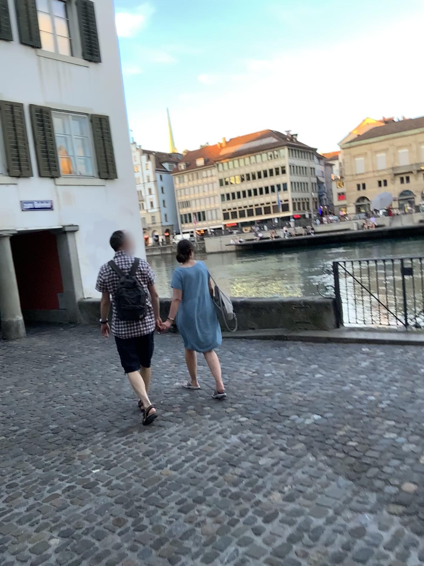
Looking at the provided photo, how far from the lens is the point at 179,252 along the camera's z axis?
15.5ft

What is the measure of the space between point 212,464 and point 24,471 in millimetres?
1354

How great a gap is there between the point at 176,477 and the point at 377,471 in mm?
1258

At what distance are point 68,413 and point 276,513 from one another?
259 centimetres

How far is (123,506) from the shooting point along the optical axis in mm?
2768

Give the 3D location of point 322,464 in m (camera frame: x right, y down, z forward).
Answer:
(0.72, 1.20, 3.03)

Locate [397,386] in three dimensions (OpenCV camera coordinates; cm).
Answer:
(175, 103, 443)

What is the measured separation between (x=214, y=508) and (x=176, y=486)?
0.38m

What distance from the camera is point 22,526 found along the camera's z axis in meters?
2.65

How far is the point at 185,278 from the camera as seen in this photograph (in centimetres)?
466

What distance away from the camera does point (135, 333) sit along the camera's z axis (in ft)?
13.6

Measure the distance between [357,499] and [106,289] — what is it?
256 centimetres

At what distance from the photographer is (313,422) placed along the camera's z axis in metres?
3.74

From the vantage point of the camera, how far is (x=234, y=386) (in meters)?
4.89

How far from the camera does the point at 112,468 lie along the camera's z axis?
328cm

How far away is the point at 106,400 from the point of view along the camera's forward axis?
15.8 feet

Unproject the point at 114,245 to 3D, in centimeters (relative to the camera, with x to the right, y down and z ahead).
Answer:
(-85, -28, 417)
